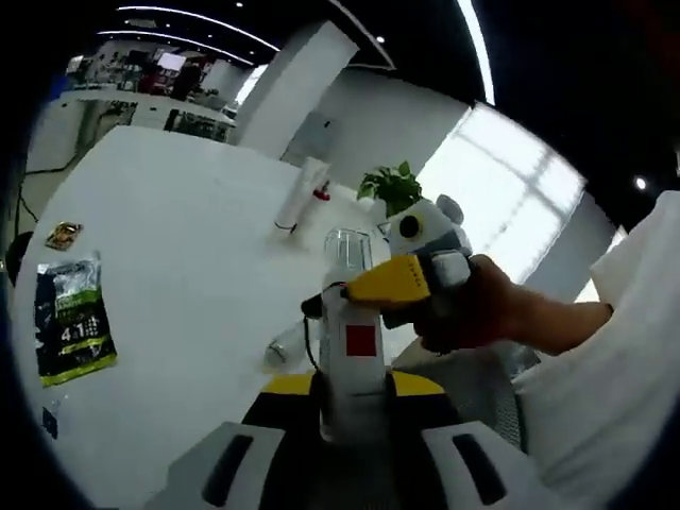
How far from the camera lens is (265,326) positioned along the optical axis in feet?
0.88

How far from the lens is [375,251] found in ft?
2.68

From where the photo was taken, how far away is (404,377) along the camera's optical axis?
0.09 metres

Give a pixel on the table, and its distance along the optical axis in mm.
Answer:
(181, 244), 268 mm

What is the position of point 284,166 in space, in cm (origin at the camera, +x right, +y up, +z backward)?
(-36.7, 56.9, -113.2)

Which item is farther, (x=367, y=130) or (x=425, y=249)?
(x=367, y=130)

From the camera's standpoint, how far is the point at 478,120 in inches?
80.57

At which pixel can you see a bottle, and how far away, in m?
[352,356], 0.100 m

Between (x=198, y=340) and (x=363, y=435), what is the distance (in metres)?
0.20

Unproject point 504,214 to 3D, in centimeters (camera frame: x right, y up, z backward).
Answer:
(174.9, 60.7, -205.4)

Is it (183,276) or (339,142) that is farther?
(339,142)

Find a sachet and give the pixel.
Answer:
(68,329)

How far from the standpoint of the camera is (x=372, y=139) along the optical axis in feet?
9.07

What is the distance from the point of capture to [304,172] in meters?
0.40

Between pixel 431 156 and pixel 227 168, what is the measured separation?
2.52 m

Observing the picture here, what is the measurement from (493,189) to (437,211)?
2.60 m

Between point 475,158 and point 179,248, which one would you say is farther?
point 475,158

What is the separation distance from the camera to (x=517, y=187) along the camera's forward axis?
1.92 metres

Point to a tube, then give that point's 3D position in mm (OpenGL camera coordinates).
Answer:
(302,194), at (-93, 142, -417)

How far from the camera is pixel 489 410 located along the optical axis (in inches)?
5.99

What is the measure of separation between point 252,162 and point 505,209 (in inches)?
98.81
